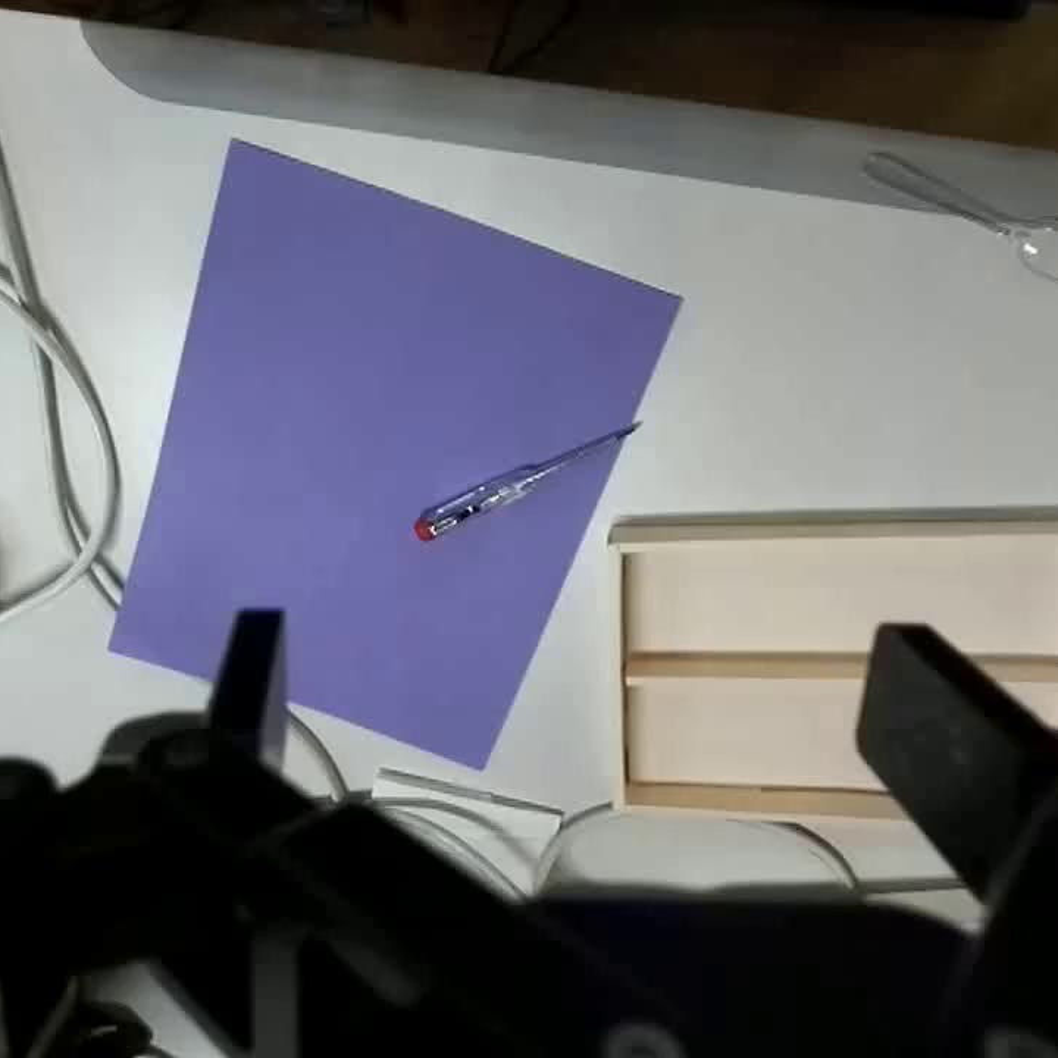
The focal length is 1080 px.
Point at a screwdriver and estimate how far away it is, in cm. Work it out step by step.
Location: (519, 479)
Edges: (413, 532), (638, 424)
Size in pixels = sqrt((638 - 413)**2 + (532 - 424)**2) = 250 px
Physical size ~ 14.3 cm
Distance = focal length * physical size / size in pixels = 1080 * 14.3 / 250 = 61.8 cm
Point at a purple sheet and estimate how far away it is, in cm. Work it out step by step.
Location: (316, 398)
Edges: (173, 395), (584, 536)
Size in pixels = sqrt((584 - 173)**2 + (536 - 395)**2) = 435 px
Physical size ~ 26.0 cm
Distance = focal length * physical size / size in pixels = 1080 * 26.0 / 435 = 64.6 cm
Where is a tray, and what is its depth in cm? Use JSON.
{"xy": [844, 587], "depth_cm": 60.6}
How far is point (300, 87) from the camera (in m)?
0.57
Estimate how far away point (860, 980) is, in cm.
8.7
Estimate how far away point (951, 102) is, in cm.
125.7
